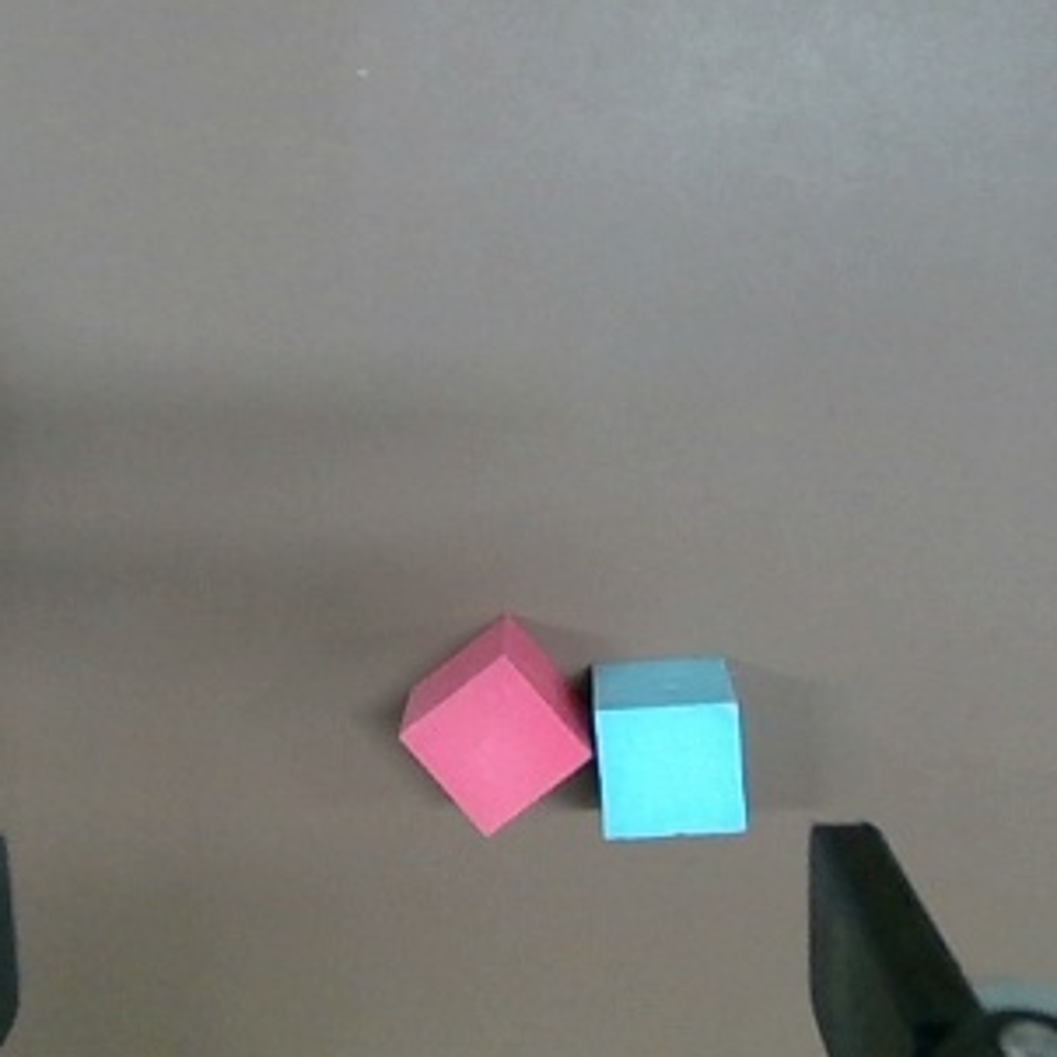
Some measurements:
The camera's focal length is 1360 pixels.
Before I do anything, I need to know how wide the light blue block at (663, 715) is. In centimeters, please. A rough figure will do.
Approximately 6cm.
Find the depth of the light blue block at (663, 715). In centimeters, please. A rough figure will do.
Approximately 57cm.
